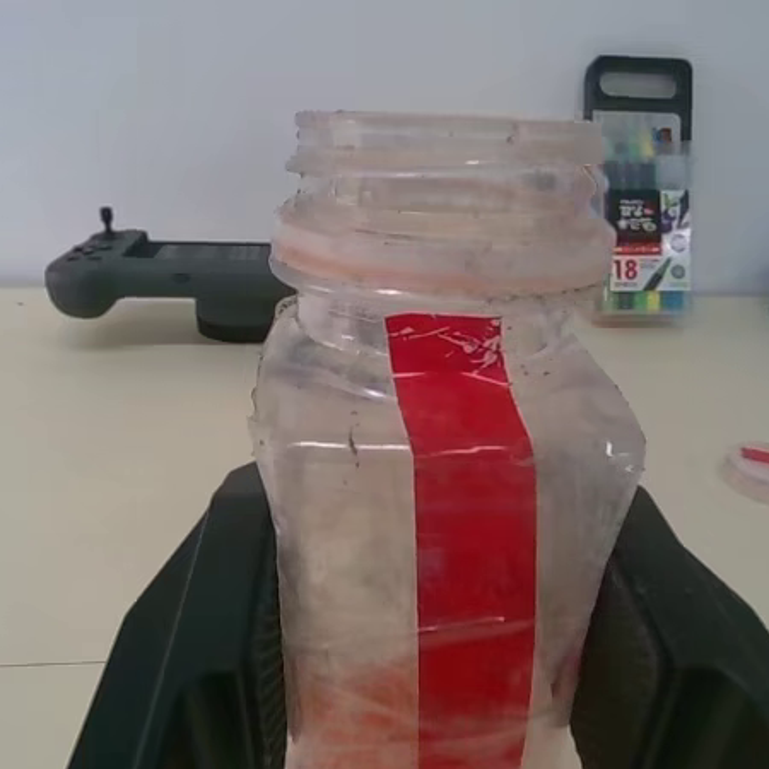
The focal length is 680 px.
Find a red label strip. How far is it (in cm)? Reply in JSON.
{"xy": [475, 479], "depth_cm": 6.1}
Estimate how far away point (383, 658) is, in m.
0.067
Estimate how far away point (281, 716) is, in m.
0.072
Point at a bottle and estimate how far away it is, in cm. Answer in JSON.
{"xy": [448, 448], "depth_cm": 6.2}
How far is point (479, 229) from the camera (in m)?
0.064
